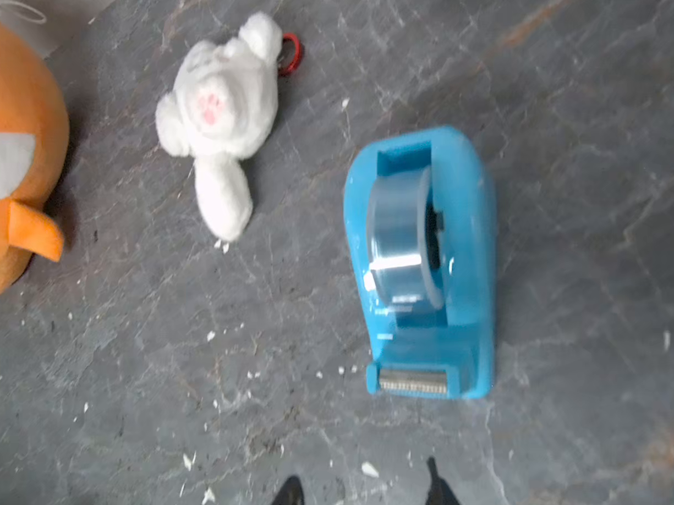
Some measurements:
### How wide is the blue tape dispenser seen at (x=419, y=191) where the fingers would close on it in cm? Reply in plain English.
Looks like 5.4 cm.

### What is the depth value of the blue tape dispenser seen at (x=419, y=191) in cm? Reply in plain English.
Around 12.5 cm.

